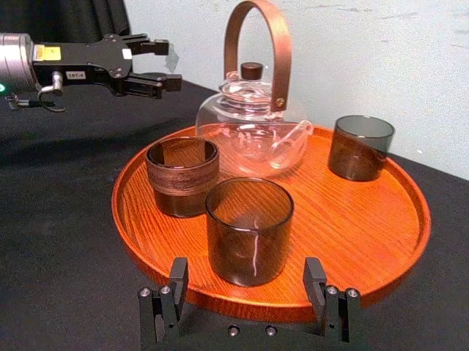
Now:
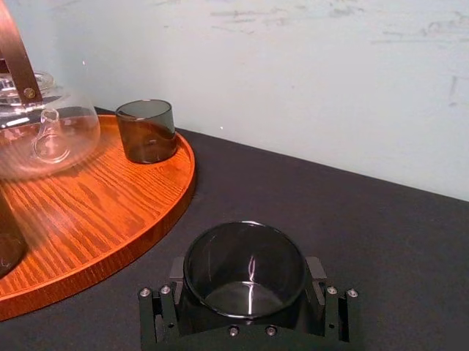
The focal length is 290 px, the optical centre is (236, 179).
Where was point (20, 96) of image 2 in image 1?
[271, 104]
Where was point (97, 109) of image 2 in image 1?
hidden
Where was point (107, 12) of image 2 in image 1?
[314, 22]
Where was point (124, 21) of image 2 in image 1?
[331, 32]
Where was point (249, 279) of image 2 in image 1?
out of view
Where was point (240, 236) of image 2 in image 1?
out of view
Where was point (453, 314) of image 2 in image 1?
out of view
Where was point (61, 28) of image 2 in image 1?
[254, 34]
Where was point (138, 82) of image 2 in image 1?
[327, 92]
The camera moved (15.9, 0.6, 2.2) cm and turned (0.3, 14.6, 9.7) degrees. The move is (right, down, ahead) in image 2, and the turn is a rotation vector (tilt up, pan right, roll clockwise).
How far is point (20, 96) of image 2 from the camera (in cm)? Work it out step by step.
In image 1: (271, 104)
Lens distortion: small
Corrected for the turn = (271, 104) rotated by (-0.3, -14.6, -9.7) degrees = (184, 107)
Parallax in x = 184 - 20 = 164 px
Pixels from centre = 184 - 236 = -52 px
Depth = (focal length * move right - pixels from centre * move ahead) / parallax = (290 * 15.9 - (-52) * 2.2) / 164 = (4611 - (-114.4)) / 164 = 4725.4 / 164 = 28.8 cm
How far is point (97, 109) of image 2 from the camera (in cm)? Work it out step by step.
In image 1: hidden, so can't triangulate
Estimated depth ≈ 54.2 cm
